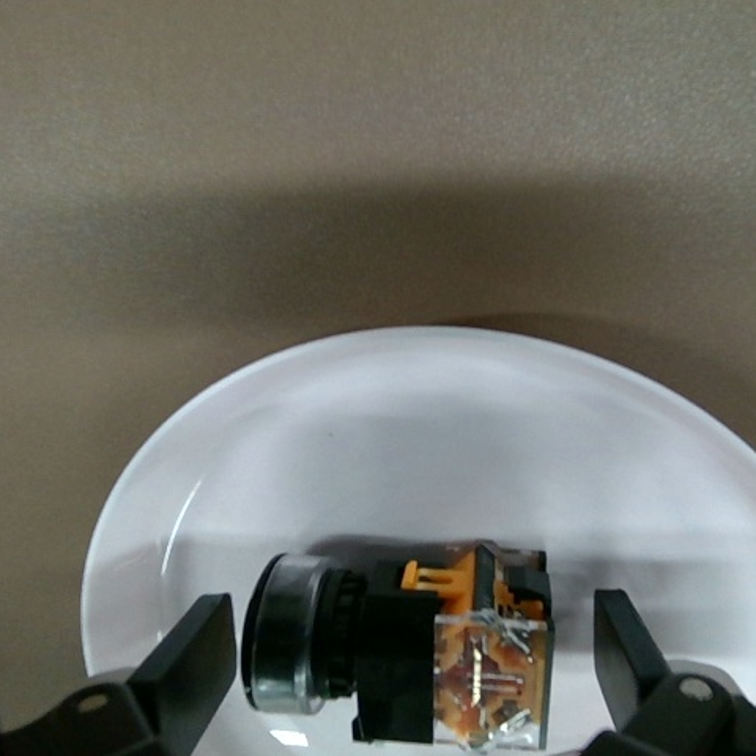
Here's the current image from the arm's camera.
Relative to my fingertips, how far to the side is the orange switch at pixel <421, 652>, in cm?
right 0.3
